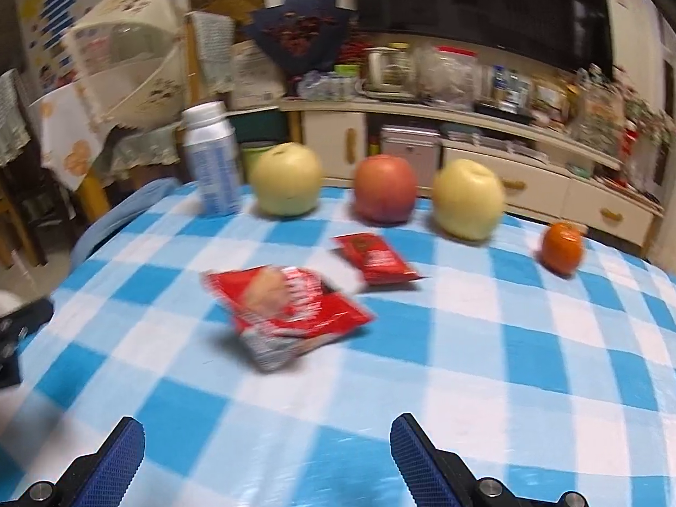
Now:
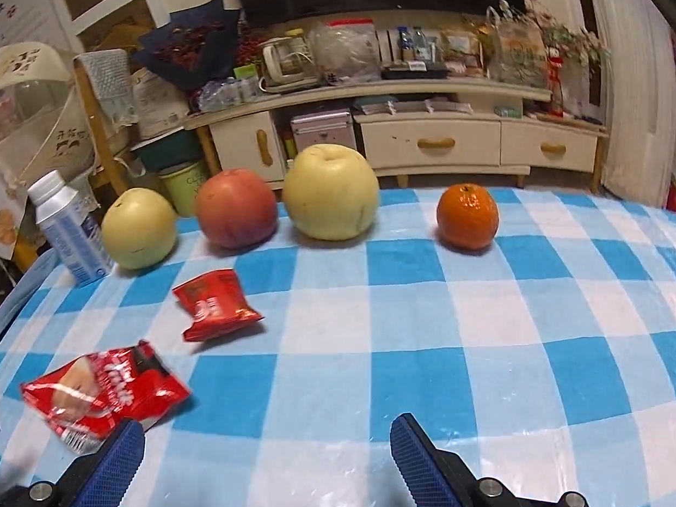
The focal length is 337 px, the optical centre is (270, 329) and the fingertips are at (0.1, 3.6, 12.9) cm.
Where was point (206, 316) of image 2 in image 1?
[378, 264]
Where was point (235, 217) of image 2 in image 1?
[392, 195]
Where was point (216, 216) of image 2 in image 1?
[376, 189]
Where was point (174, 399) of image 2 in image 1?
[359, 322]
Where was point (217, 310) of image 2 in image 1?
[390, 261]
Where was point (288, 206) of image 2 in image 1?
[437, 200]
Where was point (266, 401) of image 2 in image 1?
[429, 339]
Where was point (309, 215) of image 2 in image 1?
[454, 212]
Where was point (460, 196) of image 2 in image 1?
[562, 230]
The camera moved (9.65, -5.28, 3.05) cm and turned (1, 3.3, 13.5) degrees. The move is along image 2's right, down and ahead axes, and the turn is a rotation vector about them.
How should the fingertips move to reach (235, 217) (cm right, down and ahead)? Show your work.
Match in image 1: (392, 195)
Lens distortion: too large to triangulate
Depth ≈ 26.6 cm
Right of the camera ≈ -2.9 cm
Down from the camera ≈ -9.3 cm
Offset = (right, down, depth) − fingertips = (-2.9, -9.3, 26.6) − (0.1, 3.6, 12.9) = (-3.0, -12.9, 13.7) cm
Between the fingers? no
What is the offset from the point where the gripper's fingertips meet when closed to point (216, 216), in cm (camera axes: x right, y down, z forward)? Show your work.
Match in image 1: (376, 189)
Lens distortion: too large to triangulate
Depth ≈ 26.6 cm
Right of the camera ≈ -4.5 cm
Down from the camera ≈ -9.4 cm
Offset = (right, down, depth) − fingertips = (-4.5, -9.4, 26.6) − (0.1, 3.6, 12.9) = (-4.6, -13.0, 13.7) cm
Between the fingers? no
